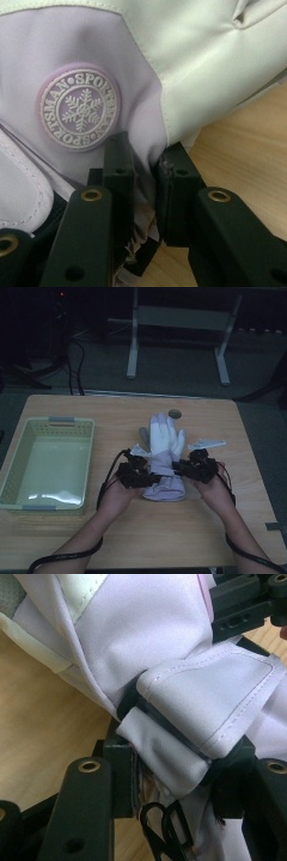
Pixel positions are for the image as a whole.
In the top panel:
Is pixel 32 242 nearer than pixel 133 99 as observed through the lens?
Yes

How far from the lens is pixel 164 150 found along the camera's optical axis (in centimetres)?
9.5

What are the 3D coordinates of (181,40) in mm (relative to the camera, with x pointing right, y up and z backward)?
(12, 34, -86)

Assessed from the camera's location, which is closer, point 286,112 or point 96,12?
point 96,12

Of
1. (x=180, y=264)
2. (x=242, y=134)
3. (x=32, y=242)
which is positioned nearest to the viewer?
(x=32, y=242)

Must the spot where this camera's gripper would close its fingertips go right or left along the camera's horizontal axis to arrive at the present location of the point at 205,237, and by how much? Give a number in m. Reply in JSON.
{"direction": "right", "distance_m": 0.020}

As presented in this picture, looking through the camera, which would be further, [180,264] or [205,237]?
[180,264]

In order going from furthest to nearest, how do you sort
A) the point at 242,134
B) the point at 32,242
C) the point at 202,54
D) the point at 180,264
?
the point at 242,134, the point at 180,264, the point at 202,54, the point at 32,242

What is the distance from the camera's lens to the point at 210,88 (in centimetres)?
9.0

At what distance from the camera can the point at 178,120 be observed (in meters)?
0.092

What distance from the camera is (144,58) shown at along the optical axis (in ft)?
0.282

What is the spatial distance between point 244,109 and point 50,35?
15.6 centimetres

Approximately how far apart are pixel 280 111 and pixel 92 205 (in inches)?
6.71

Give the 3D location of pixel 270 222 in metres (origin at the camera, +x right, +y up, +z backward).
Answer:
(0.072, -0.045, -0.156)

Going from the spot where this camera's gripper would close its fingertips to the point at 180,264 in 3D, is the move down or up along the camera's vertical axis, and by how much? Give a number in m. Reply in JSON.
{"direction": "down", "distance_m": 0.061}

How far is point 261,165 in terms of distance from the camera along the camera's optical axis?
17.3 centimetres

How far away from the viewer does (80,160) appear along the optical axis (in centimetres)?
9.1

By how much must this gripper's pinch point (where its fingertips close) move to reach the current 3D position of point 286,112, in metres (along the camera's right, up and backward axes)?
(0.102, 0.028, -0.078)

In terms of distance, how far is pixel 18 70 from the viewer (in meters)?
0.075

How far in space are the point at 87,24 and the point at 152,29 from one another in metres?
0.021

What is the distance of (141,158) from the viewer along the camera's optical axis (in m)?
0.094

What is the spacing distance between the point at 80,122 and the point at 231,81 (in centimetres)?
5.2

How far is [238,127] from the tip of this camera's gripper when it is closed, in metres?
0.103

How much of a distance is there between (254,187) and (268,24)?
0.347 feet

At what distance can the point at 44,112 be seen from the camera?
0.080 meters

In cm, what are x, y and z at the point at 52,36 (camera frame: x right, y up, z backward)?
(-2.7, 3.2, -7.4)

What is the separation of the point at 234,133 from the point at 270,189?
0.139ft
